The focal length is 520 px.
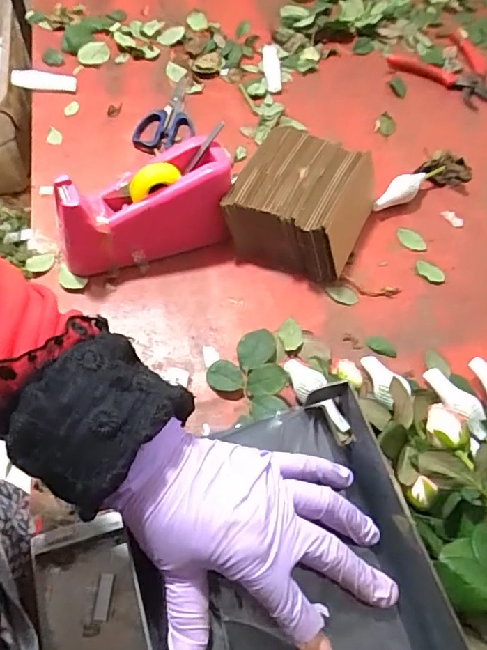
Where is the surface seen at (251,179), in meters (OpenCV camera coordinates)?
(0.010, -0.166, 0.589)

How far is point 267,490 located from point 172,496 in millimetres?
57

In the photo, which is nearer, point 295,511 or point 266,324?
point 295,511

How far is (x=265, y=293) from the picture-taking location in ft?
1.97

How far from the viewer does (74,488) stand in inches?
10.67

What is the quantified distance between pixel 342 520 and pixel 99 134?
0.62m

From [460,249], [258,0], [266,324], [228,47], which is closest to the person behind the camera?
[266,324]

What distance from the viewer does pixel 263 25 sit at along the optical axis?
2.863ft

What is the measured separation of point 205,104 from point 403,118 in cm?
29.2

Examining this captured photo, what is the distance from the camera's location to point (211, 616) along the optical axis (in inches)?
11.56

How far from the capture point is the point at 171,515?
0.28 m

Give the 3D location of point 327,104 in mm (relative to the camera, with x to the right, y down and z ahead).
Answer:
(123, -324, 759)

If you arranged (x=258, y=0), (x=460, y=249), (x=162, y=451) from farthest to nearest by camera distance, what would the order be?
(x=258, y=0)
(x=460, y=249)
(x=162, y=451)

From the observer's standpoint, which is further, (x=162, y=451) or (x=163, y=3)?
(x=163, y=3)

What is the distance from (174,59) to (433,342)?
0.60 m

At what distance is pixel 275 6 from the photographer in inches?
34.75

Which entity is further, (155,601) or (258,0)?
(258,0)

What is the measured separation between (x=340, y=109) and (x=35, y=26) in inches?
20.06

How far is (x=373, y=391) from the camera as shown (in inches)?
20.86

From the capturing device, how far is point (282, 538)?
292 millimetres

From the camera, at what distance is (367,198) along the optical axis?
64.1 centimetres

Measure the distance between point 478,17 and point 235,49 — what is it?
0.43 metres

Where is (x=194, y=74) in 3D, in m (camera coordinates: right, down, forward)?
(-0.074, -0.381, 0.790)
